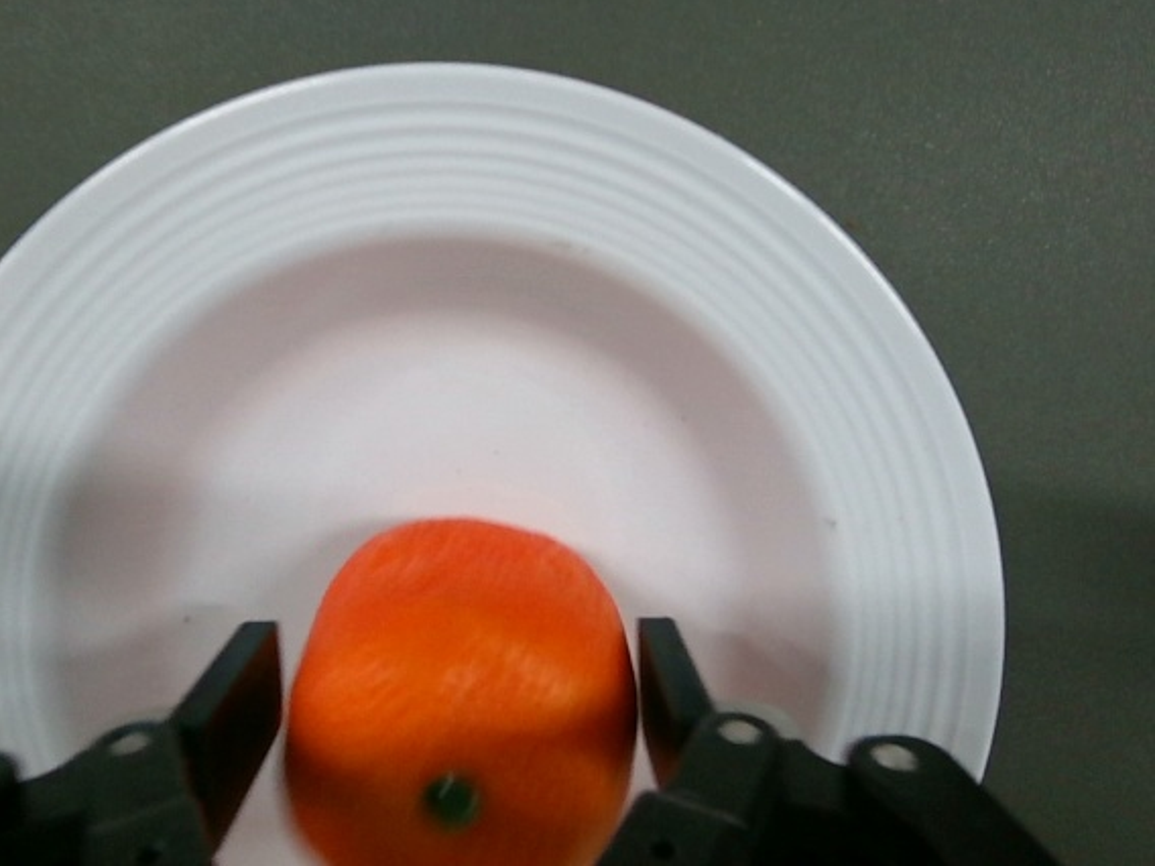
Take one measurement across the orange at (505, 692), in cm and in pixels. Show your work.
True size ≈ 5.9 cm
Edges: (291, 692), (633, 692)
Size in pixels = 633 - 291 = 342 px
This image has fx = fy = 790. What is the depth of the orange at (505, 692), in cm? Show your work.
Distance = focal length * true size / size in pixels = 790 * 5.9 / 342 = 13.6 cm
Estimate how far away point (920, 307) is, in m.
0.184
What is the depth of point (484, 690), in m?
0.126
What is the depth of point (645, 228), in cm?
15.5
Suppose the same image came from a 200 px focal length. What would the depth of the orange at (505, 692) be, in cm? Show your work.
Distance = focal length * true size / size in pixels = 200 * 5.9 / 342 = 3.5 cm
